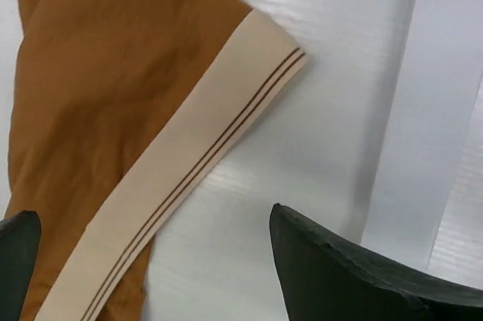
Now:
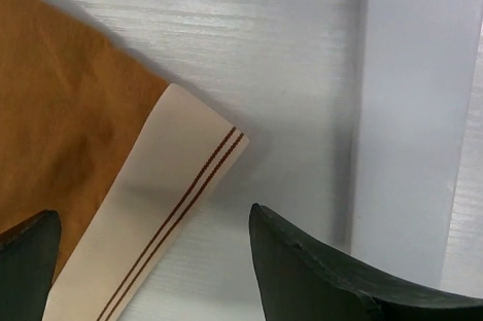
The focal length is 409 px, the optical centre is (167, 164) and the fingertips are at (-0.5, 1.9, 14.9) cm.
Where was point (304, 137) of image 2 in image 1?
[356, 58]
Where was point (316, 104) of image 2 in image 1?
[372, 31]
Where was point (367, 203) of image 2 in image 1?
[400, 116]
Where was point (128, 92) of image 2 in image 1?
[217, 15]
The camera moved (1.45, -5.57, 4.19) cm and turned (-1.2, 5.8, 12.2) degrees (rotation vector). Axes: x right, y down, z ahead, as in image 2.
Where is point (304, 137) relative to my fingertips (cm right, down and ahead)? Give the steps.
Match in image 1: (356, 58)
Lens distortion: small
Corrected for the turn = (356, 58) rotated by (1.2, -5.8, -12.2) degrees = (283, 21)
Disparity in y = 21 - 137 = -116 px
Pixels from centre = 21 - 164 = -143 px
Depth = (focal length * move down - pixels from centre * move ahead) / disparity = (409 * (-5.57) - (-143) * 4.19) / (-116) = (-2278.13 - (-599.17)) / (-116) = -1678.96 / (-116) = 14.5 cm
Right of the camera = (x - centre x) * depth / focal length = (304 - 167) * 14.5 / 409 = 4.9 cm
Down from the camera = (y - centre y) * depth / focal length = (137 - 164) * 14.5 / 409 = -1.0 cm
From the fingertips = (right, down, depth) - fingertips = (4.9, -1.0, 14.5) - (-0.5, 1.9, 14.9) = (5.4, -2.9, -0.4) cm
Between the fingers? no
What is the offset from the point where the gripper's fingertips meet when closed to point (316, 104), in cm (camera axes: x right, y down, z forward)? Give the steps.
Match in image 1: (372, 31)
Lens distortion: small
Corrected for the turn = (372, 31) rotated by (1.2, -5.8, -12.2) degrees = (292, -8)
Disparity in y = -8 - 104 = -112 px
Pixels from centre = -8 - 164 = -172 px
Depth = (focal length * move down - pixels from centre * move ahead) / disparity = (409 * (-5.57) - (-172) * 4.19) / (-112) = (-2278.13 - (-720.68)) / (-112) = -1557.45 / (-112) = 13.9 cm
Right of the camera = (x - centre x) * depth / focal length = (316 - 167) * 13.9 / 409 = 5.1 cm
Down from the camera = (y - centre y) * depth / focal length = (104 - 164) * 13.9 / 409 = -2.0 cm
From the fingertips = (right, down, depth) - fingertips = (5.1, -2.0, 13.9) - (-0.5, 1.9, 14.9) = (5.6, -3.9, -1.0) cm
Between the fingers? no
